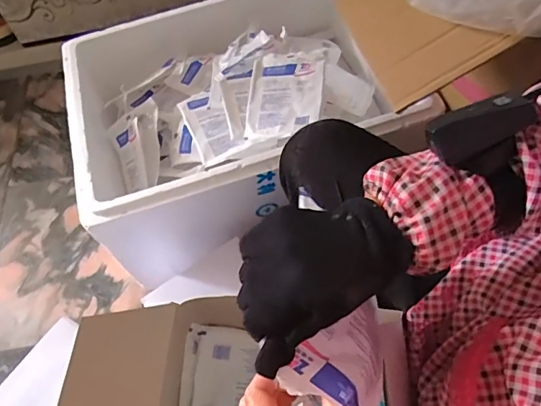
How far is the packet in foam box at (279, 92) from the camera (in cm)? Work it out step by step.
Endpoints: (278, 54), (278, 142)
Actual span: about 15.1 cm
Span in pixels = 142 - 54 = 88 px
Focal length: about 450 px
Depth = focal length * actual span / span in pixels = 450 * 15.1 / 88 = 77.2 cm
